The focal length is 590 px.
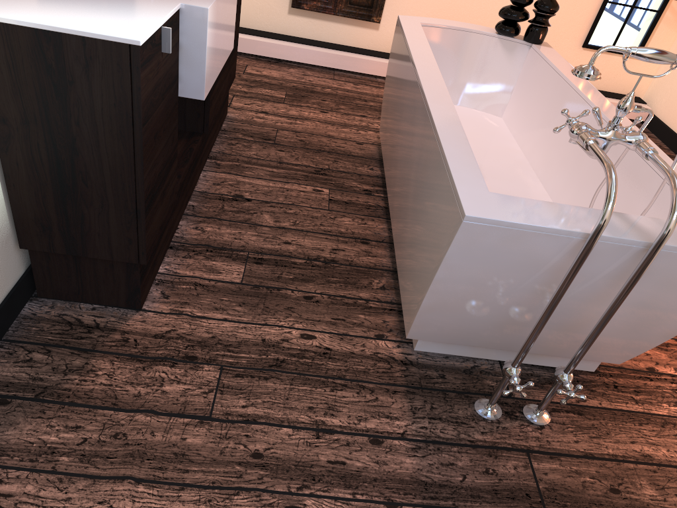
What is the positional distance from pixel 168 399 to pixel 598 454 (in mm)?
1267

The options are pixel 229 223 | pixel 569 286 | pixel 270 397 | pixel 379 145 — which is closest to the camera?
pixel 569 286

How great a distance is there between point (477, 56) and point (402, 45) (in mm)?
592

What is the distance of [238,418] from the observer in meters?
1.62

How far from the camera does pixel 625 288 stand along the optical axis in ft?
4.75

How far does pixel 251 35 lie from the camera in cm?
425

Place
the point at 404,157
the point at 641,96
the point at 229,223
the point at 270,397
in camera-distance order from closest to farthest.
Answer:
the point at 270,397 < the point at 404,157 < the point at 229,223 < the point at 641,96

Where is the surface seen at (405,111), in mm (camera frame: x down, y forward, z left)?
(-664, 2346, -269)

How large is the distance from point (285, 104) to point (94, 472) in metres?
2.68

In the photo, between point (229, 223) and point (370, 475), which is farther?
point (229, 223)

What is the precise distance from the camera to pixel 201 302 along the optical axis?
1970mm

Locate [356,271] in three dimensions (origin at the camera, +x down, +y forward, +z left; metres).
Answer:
(-0.02, 2.27, -0.07)

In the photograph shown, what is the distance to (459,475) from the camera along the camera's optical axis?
1602 millimetres

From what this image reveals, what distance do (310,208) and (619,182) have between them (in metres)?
1.24

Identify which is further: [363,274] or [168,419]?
[363,274]

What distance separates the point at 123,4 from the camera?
154 centimetres

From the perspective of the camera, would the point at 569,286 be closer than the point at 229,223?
Yes

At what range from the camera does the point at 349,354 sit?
1893 mm

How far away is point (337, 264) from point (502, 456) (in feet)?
3.12

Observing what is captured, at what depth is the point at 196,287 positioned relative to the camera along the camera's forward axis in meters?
2.03

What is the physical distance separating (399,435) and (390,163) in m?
1.34

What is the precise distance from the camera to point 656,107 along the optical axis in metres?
4.45

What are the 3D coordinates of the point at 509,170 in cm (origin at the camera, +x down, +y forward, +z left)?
(-47, 256, -75)
